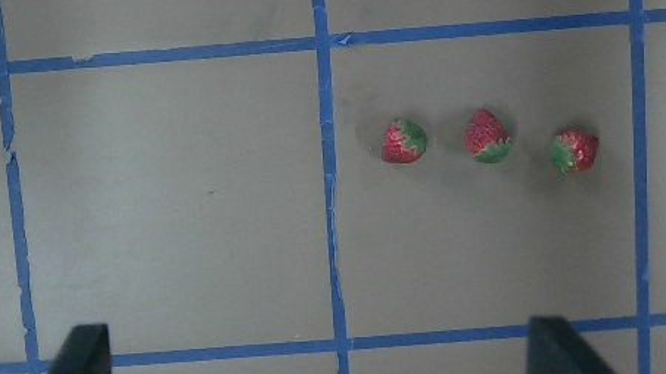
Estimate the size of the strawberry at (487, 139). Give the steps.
Physical size ≈ 3.4 cm
Opposite edges: (470, 122), (505, 157)
Size in pixels = √((505 - 470)² + (157 - 122)²) = 49 px
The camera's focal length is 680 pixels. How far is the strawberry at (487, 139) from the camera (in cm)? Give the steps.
Depth = focal length × physical size / size in pixels = 680 × 3.4 / 49 = 47.2 cm
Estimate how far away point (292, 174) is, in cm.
52.6
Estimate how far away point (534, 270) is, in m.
0.532
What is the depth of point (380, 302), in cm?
53.5
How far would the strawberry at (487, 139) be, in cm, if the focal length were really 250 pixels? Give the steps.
Depth = focal length × physical size / size in pixels = 250 × 3.4 / 49 = 17.3 cm
